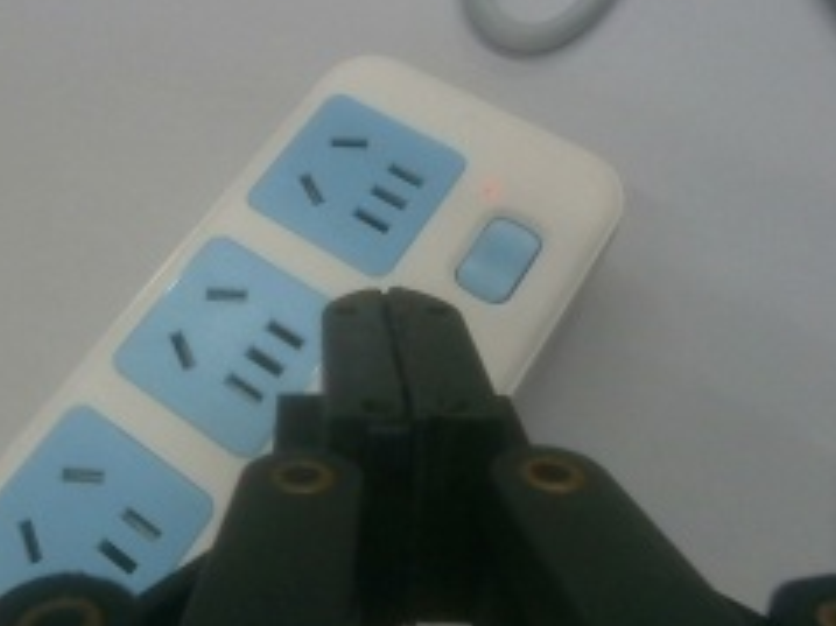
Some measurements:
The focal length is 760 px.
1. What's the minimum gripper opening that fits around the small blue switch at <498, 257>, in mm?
11 mm
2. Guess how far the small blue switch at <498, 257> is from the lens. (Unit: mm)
146 mm
